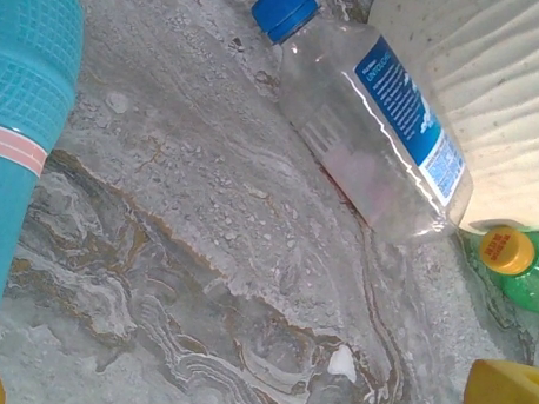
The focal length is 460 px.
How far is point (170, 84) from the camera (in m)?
0.228
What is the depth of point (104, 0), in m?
0.217
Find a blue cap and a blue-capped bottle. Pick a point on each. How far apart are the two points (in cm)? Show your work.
Blue cap: pixel (287, 5), depth ≈ 22.6 cm
Blue-capped bottle: pixel (351, 99), depth ≈ 22.1 cm
Difference across the image ≈ 5.6 cm
Depth difference = 22.6 − 22.1 = 0.5 cm
Straight-line distance = √(difference across the image² + depth difference²) = √(5.6² + 0.5²) = 5.6 cm
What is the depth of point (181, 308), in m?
0.207
